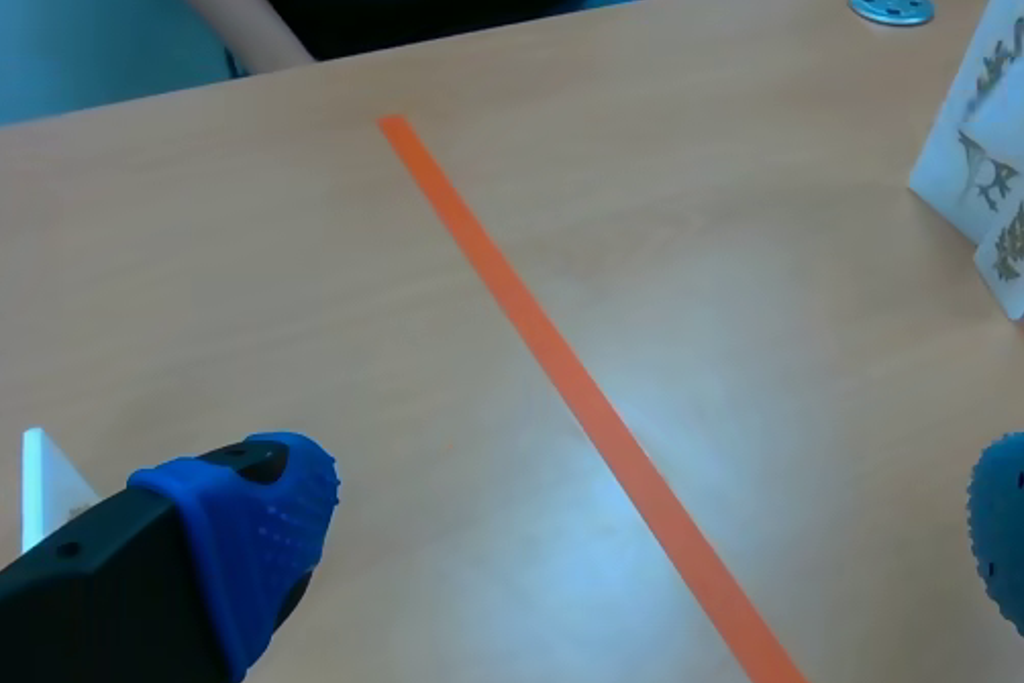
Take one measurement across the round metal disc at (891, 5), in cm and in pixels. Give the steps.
Actual span ≈ 7.0 cm
Endpoints: (851, 5), (931, 5)
Apparent span = 931 − 851 = 80 px
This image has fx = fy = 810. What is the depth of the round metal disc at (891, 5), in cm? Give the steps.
Depth = focal length × actual span ÷ apparent span = 810 × 7.0 ÷ 80 = 70.9 cm
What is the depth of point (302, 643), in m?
0.321
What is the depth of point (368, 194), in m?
0.496
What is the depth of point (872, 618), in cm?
33.7
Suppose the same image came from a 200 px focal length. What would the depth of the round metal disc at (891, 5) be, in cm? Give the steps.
Depth = focal length × actual span ÷ apparent span = 200 × 7.0 ÷ 80 = 17.5 cm
